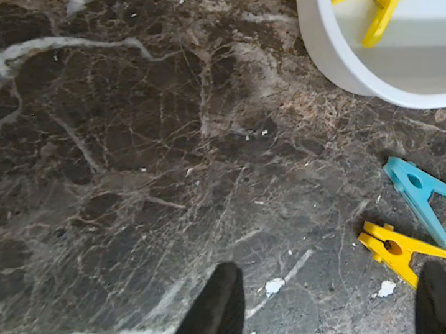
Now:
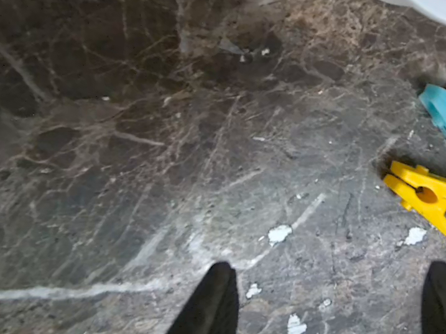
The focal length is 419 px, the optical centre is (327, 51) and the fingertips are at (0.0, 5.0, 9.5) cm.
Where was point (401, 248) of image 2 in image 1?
[375, 299]
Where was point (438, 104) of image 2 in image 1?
[398, 172]
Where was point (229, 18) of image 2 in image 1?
[238, 107]
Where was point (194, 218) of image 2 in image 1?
[206, 271]
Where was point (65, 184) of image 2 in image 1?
[106, 240]
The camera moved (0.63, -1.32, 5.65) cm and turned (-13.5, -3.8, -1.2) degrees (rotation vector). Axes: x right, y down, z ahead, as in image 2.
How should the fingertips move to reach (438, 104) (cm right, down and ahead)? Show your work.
Match in image 1: (398, 172)
Lens distortion: small, but non-square pixels can throw off triangulation
Depth by eye ~ 17.6 cm
Right of the camera = (x - centre x) * depth / focal length = (438 - 327) * 17.6 / 419 = 4.7 cm
Down from the camera = (y - centre y) * depth / focal length = (104 - 51) * 17.6 / 419 = 2.2 cm
From the fingertips = (right, down, depth) - fingertips = (4.7, 2.2, 17.6) - (0.0, 5.0, 9.5) = (4.7, -2.8, 8.1) cm
Between the fingers? no
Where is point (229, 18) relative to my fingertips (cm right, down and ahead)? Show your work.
Match in image 1: (238, 107)
Lens distortion: small
With the camera's turn undone = (238, 107) rotated by (13.5, 3.8, 1.2) degrees = (267, 6)
Parallax in x = 267 - 229 = 38 px
Pixels from centre = 267 - 327 = -60 px
Depth = (focal length * move right - pixels from centre * move ahead) / parallax = (419 * 0.63 - (-60) * 5.65) / 38 = (263.97 - (-339)) / 38 = 602.97 / 38 = 15.9 cm
Right of the camera = (x - centre x) * depth / focal length = (229 - 327) * 15.9 / 419 = -3.7 cm
Down from the camera = (y - centre y) * depth / focal length = (18 - 51) * 15.9 / 419 = -1.3 cm
From the fingertips = (right, down, depth) - fingertips = (-3.7, -1.3, 15.9) - (0.0, 5.0, 9.5) = (-3.7, -6.3, 6.4) cm
Between the fingers? no
